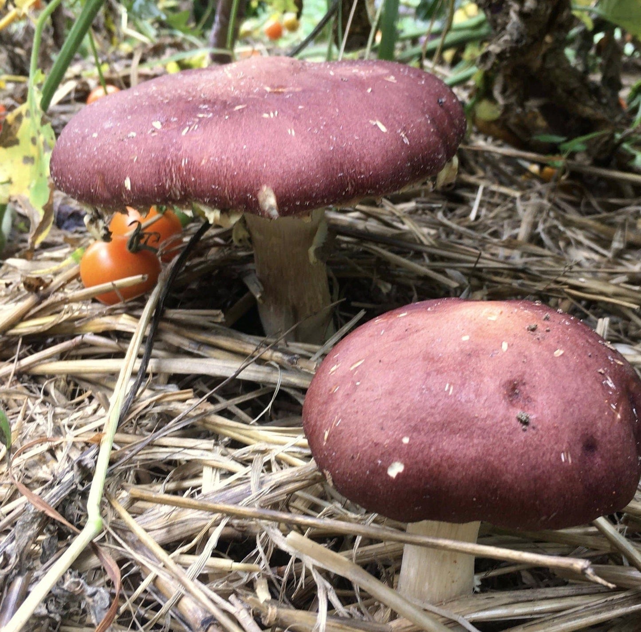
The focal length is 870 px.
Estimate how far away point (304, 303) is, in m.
0.320
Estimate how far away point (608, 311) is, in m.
0.327
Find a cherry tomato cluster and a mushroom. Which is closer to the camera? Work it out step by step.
Cherry tomato cluster: pixel (131, 253), depth ~ 32.1 cm
Mushroom: pixel (265, 156), depth ~ 24.7 cm
Comparison: 24.7 < 32.1
Closer: mushroom
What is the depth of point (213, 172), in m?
0.248
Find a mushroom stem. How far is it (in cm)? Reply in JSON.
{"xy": [291, 276], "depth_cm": 31.6}
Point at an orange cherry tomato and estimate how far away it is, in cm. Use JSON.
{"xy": [118, 268], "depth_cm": 31.9}
